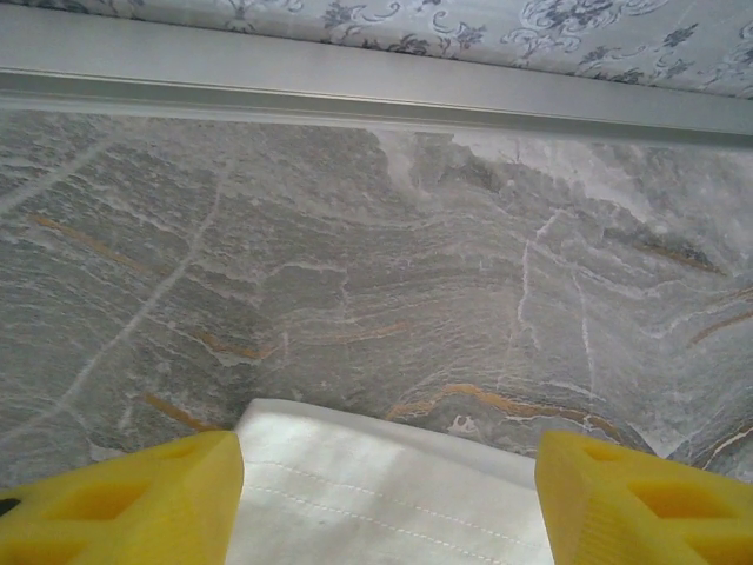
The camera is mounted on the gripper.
Compared with the fingertips, the white cloth seen at (x=344, y=489) sits off to the side by 1.2 cm left.
Along the tool axis, the white cloth seen at (x=344, y=489) sits beyond the tool tip by 2.2 cm.
